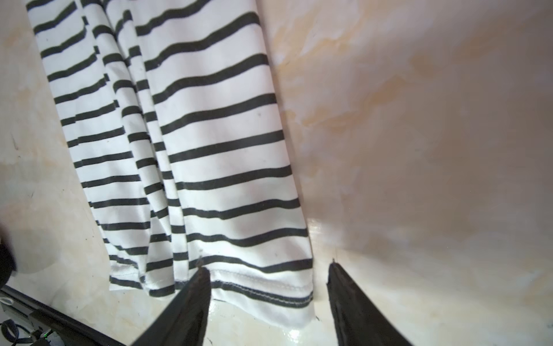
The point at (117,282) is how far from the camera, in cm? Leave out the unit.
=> 21
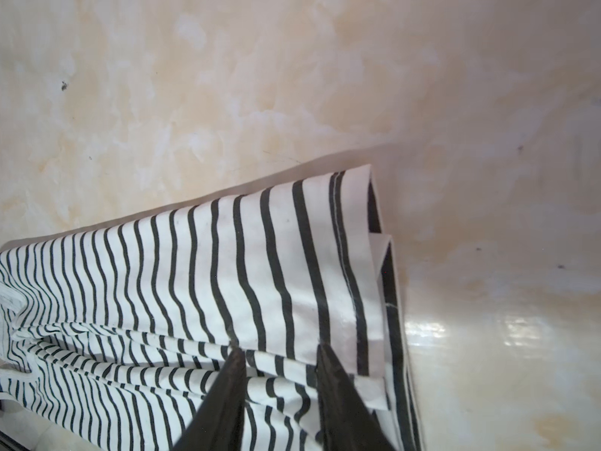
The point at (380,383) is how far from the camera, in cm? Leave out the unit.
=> 12
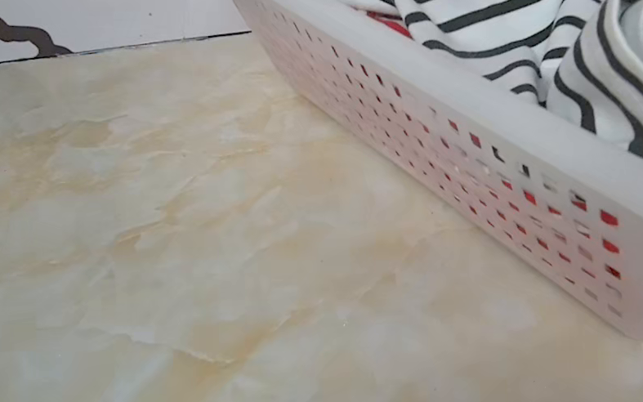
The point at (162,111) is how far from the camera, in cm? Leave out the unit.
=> 38
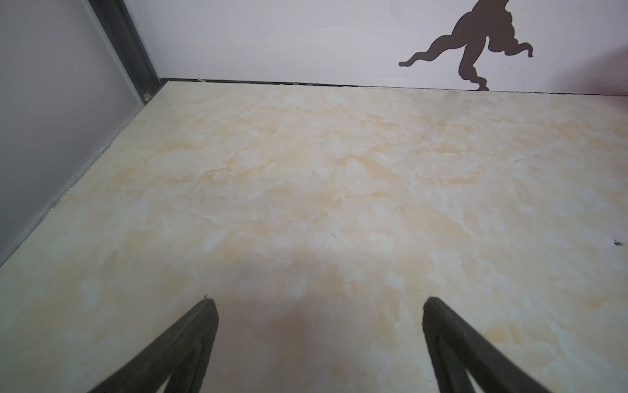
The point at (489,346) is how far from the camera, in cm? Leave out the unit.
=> 7
